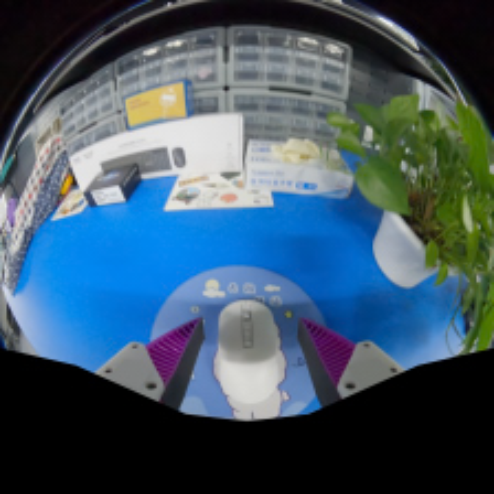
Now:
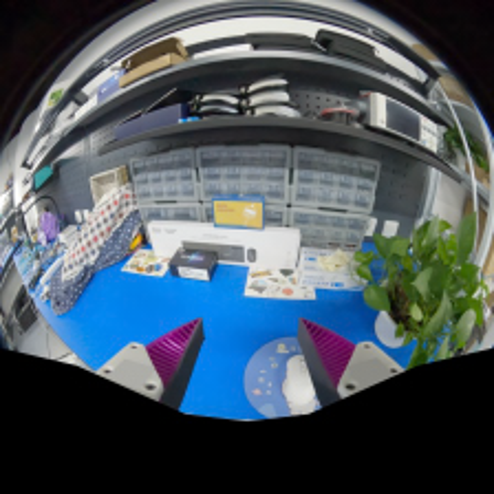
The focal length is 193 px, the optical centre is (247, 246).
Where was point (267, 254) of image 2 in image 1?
[200, 152]
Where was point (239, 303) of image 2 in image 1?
[156, 221]
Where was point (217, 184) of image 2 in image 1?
[135, 85]
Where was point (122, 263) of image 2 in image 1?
[54, 212]
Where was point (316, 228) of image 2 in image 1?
[268, 115]
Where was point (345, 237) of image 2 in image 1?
[312, 128]
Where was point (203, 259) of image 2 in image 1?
[119, 174]
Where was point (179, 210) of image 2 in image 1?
[100, 130]
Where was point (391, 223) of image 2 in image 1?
hidden
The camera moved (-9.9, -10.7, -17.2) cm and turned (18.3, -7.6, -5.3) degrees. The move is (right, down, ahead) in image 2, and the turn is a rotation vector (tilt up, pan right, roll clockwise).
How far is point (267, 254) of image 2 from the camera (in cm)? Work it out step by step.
Match in image 1: (200, 152)
Lens distortion: too large to triangulate
Depth by eye ≈ 60.9 cm
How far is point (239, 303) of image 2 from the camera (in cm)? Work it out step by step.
Match in image 1: (156, 221)
Lens distortion: too large to triangulate
Depth by eye ≈ 51.6 cm
